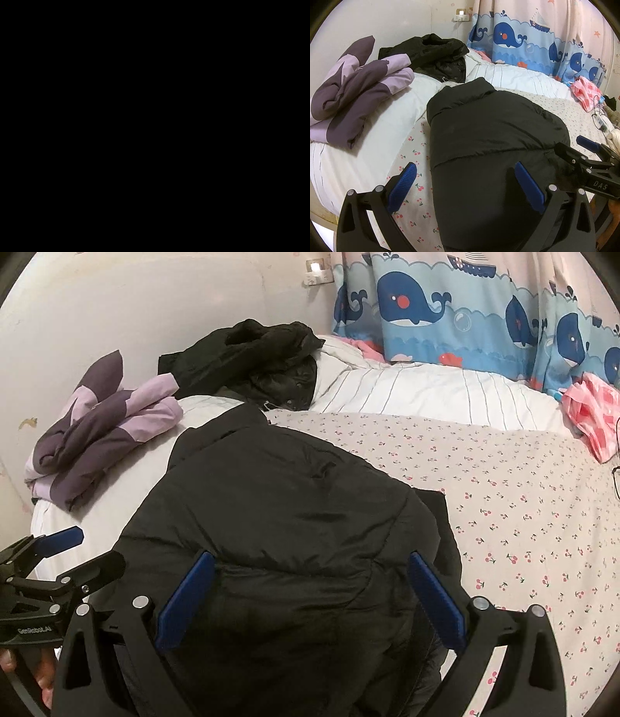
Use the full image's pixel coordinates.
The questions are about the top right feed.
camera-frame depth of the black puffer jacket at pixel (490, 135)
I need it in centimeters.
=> 15.6 cm.
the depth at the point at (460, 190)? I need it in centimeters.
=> 11.8 cm.
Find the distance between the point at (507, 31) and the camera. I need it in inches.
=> 26.4 in.
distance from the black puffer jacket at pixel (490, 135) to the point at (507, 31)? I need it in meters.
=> 1.002 m.
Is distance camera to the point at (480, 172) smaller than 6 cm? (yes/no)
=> No.
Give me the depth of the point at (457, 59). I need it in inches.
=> 24.6 in.
